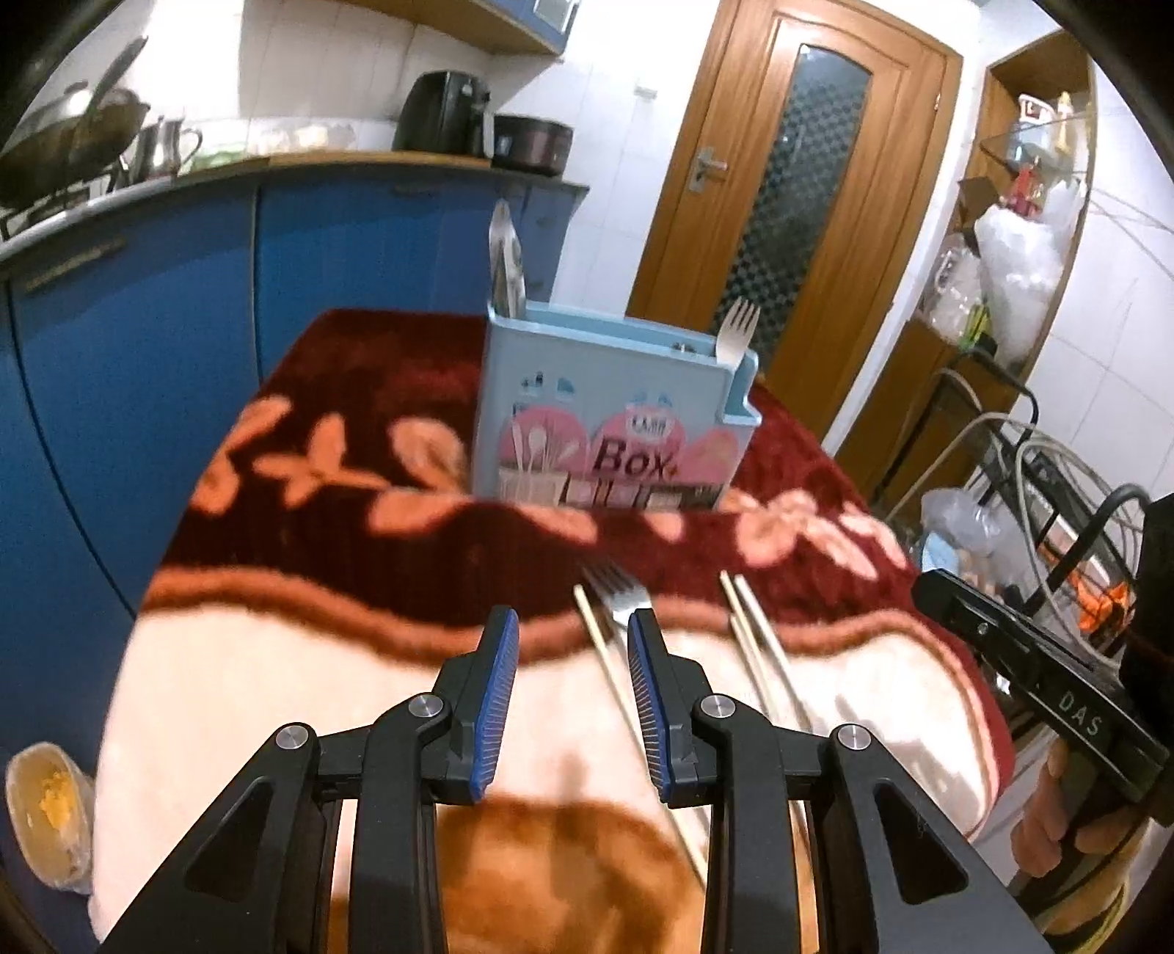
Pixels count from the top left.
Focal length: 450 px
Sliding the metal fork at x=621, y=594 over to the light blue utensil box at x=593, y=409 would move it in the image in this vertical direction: up.
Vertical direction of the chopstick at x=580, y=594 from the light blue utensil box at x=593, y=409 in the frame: down
